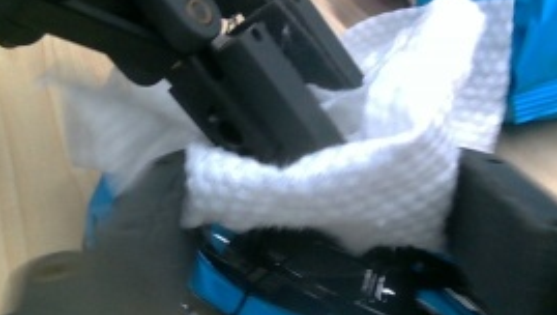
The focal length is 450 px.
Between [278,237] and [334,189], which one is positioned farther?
[278,237]

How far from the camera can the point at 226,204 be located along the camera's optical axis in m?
0.080

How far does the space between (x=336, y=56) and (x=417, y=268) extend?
0.051 meters

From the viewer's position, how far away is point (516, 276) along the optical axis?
69 millimetres

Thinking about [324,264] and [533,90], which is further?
[533,90]

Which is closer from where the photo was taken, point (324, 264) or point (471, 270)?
point (471, 270)

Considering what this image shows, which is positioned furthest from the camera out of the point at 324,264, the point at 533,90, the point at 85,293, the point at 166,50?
the point at 533,90

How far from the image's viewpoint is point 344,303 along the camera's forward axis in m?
0.100

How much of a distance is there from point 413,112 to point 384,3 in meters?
0.160

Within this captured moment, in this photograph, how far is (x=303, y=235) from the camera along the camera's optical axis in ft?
0.349

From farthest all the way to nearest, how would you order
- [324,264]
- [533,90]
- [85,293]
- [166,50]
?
[533,90] → [324,264] → [166,50] → [85,293]

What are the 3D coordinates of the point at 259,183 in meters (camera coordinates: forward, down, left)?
(0.077, 0.004, 0.003)

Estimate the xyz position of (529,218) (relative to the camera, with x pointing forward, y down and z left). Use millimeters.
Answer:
(66, 9, -37)

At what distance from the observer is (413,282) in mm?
100

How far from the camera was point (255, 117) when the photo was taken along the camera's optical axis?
0.250 ft

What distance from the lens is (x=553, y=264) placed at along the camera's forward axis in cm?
6.4

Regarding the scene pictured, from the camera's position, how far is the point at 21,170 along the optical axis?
0.524ft

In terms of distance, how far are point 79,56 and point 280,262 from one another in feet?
0.470

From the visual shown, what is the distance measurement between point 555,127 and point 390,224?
125 millimetres

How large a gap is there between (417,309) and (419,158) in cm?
4.1

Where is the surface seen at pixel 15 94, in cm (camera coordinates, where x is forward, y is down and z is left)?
(18.3, -2.6, 10.7)

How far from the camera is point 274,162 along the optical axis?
0.078 metres

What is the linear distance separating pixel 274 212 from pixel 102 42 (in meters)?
0.040
